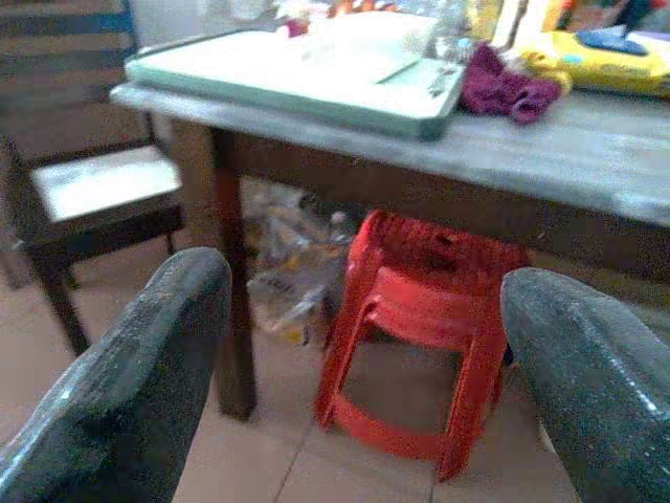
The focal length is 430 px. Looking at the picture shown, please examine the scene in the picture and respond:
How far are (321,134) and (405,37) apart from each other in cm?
15.8

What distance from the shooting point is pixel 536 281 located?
0.289 feet

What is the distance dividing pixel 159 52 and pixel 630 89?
60.2 centimetres

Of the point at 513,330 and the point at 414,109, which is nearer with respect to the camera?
the point at 513,330

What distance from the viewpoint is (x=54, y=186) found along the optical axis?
0.859 m

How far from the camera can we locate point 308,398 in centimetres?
95.2

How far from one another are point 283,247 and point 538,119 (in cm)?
61.4

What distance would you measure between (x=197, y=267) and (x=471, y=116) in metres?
0.412

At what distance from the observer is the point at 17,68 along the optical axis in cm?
87.5

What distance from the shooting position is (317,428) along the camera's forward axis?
35.49 inches

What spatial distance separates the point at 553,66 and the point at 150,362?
60.3 centimetres

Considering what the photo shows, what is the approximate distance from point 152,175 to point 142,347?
93.6cm

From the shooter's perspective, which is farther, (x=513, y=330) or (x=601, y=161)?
(x=601, y=161)

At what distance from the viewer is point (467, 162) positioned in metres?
0.360

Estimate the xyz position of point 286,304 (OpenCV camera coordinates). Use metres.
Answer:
(-0.126, 0.130, 1.030)

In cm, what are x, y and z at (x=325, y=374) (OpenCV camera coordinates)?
(-2.6, 24.5, 83.9)

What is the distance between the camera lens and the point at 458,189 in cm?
38.6

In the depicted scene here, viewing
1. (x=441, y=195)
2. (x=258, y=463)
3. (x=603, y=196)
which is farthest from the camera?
(x=258, y=463)

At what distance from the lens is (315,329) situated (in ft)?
3.413

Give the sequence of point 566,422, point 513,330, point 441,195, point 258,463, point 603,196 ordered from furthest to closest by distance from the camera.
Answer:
1. point 258,463
2. point 441,195
3. point 603,196
4. point 513,330
5. point 566,422

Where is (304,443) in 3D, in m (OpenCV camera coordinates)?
(-0.071, 0.399, 0.876)

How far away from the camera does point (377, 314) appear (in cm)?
66.8

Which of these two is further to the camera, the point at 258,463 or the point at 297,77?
the point at 258,463
